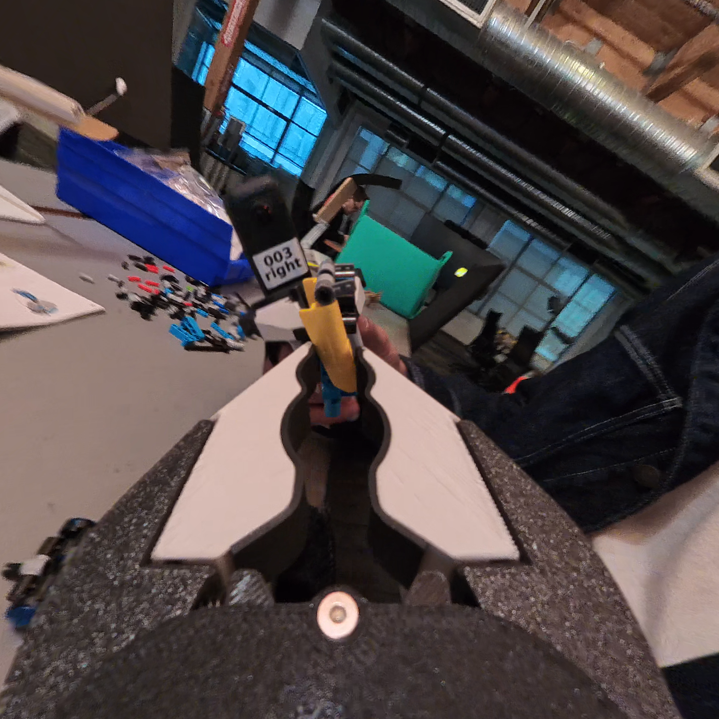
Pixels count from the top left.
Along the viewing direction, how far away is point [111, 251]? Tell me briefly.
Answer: The camera is 47.1 cm from point [111, 251].
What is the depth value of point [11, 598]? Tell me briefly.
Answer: I'd say 12.1 cm.
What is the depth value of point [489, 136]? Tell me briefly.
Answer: Looks like 461.6 cm.
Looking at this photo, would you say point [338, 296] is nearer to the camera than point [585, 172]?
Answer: Yes.
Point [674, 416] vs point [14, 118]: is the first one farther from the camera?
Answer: No.
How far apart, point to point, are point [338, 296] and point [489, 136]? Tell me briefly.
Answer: About 542.4 cm, straight-line.
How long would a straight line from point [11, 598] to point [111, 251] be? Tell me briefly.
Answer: approx 46.6 cm
